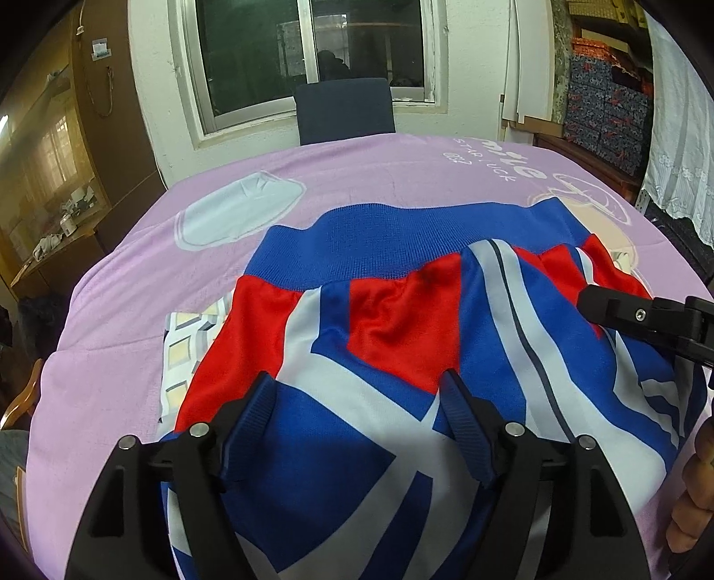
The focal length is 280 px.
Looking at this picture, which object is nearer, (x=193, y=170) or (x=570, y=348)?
(x=570, y=348)

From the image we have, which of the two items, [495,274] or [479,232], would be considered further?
[479,232]

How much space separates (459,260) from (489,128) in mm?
1332

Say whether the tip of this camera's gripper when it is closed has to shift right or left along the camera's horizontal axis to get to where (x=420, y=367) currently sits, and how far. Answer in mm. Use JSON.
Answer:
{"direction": "right", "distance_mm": 28}

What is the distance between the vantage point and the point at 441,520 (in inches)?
2.95

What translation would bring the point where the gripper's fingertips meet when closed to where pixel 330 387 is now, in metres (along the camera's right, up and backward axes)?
(-0.012, 0.000, 0.019)

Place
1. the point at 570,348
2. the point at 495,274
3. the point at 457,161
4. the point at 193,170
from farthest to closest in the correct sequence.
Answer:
1. the point at 193,170
2. the point at 457,161
3. the point at 495,274
4. the point at 570,348

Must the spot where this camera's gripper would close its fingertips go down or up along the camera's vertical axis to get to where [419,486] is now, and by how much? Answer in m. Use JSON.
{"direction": "down", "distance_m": 0.034}

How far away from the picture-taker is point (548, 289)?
11.5 centimetres

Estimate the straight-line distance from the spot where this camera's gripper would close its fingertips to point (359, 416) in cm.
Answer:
2.9

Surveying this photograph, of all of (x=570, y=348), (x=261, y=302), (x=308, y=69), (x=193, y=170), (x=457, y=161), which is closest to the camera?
(x=570, y=348)

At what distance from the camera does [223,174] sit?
0.403 m

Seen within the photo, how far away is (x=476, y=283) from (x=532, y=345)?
39 mm

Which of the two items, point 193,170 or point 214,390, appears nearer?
point 214,390

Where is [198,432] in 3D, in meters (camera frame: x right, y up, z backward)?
(-0.050, -0.040, -0.068)

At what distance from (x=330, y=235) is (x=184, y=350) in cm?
11.3

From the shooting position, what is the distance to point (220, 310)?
0.552ft

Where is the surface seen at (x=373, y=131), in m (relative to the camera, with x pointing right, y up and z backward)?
(0.063, 0.697, -0.961)

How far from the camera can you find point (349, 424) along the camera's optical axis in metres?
0.100

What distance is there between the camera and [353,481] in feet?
0.278

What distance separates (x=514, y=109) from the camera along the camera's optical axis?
88.6cm

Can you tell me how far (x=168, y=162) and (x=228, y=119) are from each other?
0.350 m

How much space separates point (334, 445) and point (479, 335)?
0.252 ft

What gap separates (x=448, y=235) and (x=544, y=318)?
0.067 meters

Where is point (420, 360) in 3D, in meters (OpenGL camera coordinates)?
(0.028, -0.026, -0.119)

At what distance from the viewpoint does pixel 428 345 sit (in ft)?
0.396

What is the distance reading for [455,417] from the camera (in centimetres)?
9.3
